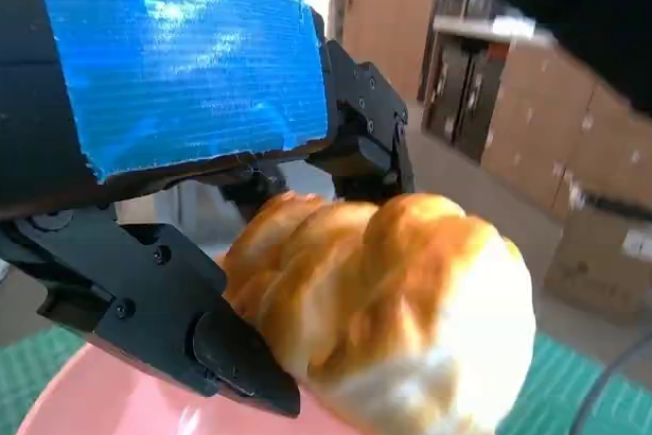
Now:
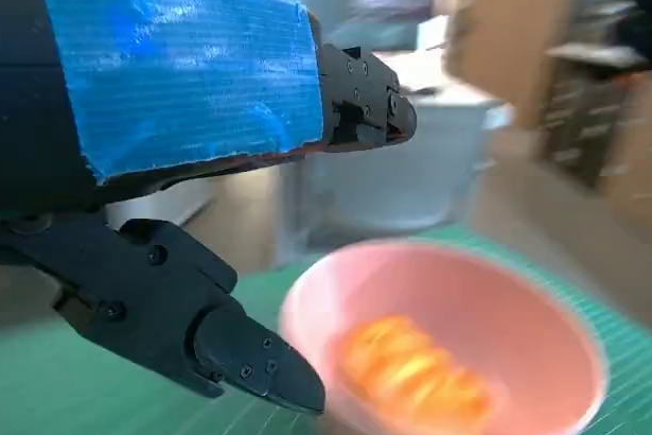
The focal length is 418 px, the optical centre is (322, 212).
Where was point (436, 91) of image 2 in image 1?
hidden
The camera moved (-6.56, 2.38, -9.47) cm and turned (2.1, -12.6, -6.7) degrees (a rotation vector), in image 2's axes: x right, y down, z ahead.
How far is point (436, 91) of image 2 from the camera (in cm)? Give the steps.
In image 1: hidden, so can't triangulate
Depth by eye ≈ 111.8 cm
